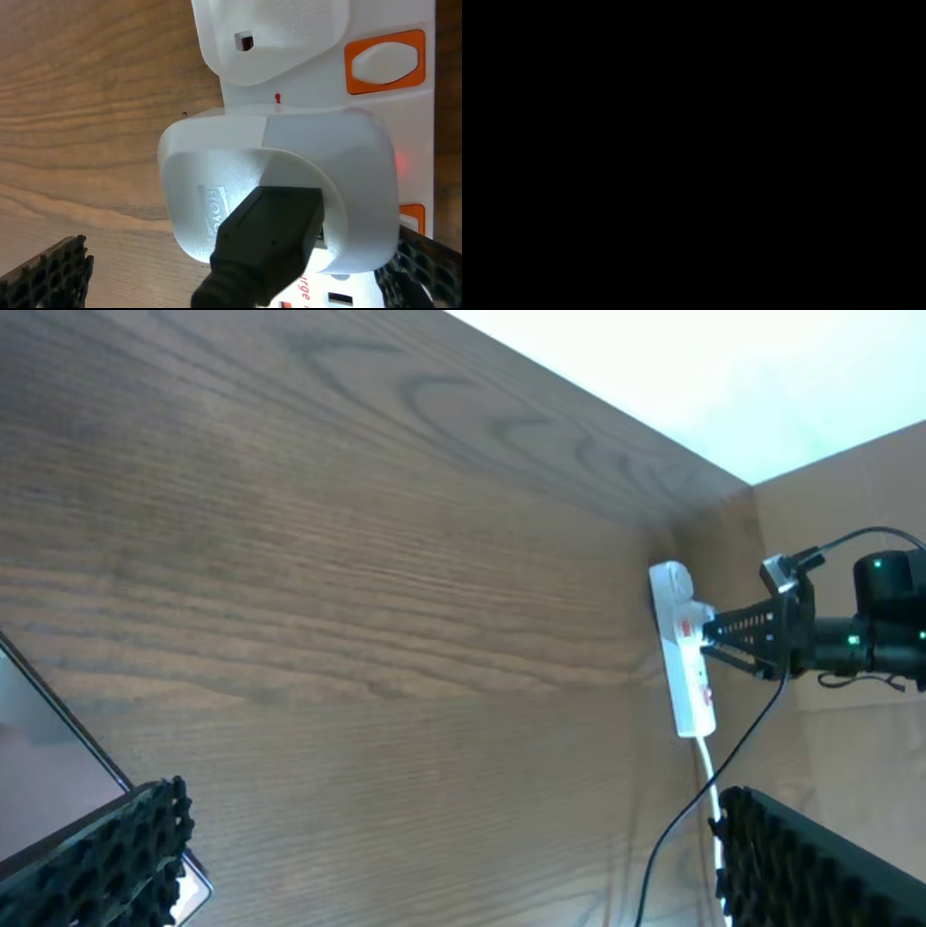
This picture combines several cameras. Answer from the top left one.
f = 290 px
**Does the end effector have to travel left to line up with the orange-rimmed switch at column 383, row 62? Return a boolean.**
False

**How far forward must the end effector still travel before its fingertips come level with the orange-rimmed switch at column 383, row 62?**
About 0.5 in, forward only.

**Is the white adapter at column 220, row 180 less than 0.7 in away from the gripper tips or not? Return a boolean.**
False

